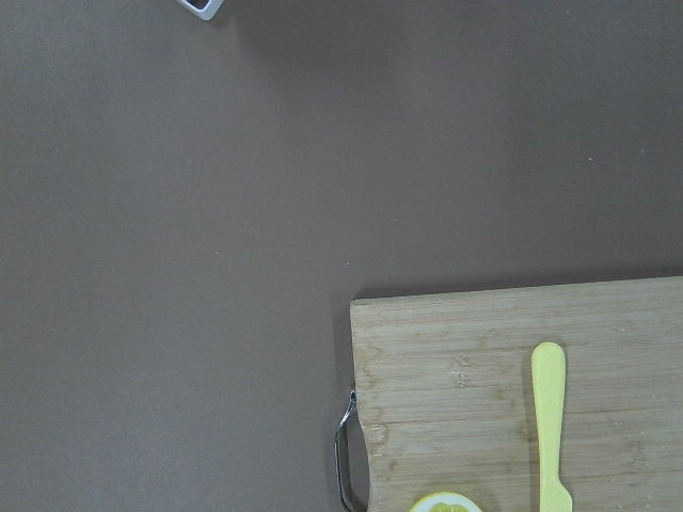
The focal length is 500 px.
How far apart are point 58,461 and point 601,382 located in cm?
39.1

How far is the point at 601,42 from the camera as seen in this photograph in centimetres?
33.3

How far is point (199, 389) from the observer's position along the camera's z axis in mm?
358

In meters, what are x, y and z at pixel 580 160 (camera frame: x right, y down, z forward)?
(0.162, -0.067, 0.339)

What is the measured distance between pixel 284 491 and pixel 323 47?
31.6 centimetres

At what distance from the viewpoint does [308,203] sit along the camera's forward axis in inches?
13.67

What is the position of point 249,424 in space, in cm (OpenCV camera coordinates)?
(-6.7, 11.9, 35.9)

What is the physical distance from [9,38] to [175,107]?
0.422 ft

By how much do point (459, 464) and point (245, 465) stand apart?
0.152 meters

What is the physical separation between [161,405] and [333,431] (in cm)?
12.6

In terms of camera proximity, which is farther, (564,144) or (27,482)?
(27,482)

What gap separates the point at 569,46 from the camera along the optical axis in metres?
0.334

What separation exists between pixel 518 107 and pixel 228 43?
0.203 meters

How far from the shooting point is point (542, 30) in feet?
1.096

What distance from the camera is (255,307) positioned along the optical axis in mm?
353

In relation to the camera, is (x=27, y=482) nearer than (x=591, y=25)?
No

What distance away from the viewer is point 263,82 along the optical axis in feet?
1.125

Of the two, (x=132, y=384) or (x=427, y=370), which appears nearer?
(x=427, y=370)

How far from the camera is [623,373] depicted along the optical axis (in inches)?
13.04

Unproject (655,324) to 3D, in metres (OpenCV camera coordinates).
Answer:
(0.209, 0.044, 0.329)

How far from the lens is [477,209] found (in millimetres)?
343
